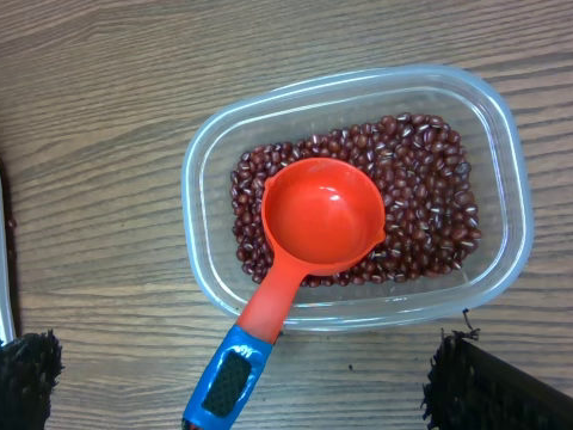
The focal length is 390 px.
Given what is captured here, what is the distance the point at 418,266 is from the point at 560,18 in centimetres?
17.6

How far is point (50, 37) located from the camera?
299 millimetres

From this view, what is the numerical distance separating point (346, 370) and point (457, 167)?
141mm

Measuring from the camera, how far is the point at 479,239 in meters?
0.201

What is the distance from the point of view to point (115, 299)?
279mm

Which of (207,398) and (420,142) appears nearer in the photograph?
(207,398)

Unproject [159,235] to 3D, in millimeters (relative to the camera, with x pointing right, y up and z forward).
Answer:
(-93, -15, 276)

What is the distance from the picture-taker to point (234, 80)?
27.4 centimetres

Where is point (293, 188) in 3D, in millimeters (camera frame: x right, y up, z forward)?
(3, 15, 220)

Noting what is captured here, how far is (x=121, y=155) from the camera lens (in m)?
0.284

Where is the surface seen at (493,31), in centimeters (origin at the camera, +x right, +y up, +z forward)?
(12.7, 11.3, 25.1)

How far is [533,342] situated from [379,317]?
0.389 ft

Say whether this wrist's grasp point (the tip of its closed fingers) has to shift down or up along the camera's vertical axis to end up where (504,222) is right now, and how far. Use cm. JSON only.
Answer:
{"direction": "up", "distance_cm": 3.1}

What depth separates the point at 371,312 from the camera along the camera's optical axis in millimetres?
185

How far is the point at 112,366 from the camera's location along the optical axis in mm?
276

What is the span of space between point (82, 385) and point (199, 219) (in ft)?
0.609

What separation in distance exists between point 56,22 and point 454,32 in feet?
0.988

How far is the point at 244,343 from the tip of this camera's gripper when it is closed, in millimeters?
86

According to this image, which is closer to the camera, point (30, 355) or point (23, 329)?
point (30, 355)

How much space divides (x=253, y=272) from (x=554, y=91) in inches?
8.23

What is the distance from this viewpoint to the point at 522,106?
0.246 meters

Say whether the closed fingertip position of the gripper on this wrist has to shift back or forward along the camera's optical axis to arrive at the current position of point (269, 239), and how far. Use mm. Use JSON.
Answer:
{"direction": "forward", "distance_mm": 104}

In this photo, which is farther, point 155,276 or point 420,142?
point 155,276

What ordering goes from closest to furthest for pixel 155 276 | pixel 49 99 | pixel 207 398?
pixel 207 398
pixel 155 276
pixel 49 99

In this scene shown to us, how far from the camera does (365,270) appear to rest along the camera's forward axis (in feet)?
0.727

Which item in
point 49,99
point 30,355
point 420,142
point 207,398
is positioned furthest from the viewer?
point 49,99

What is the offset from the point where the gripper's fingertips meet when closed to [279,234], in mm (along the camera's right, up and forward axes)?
(6, 24, 114)
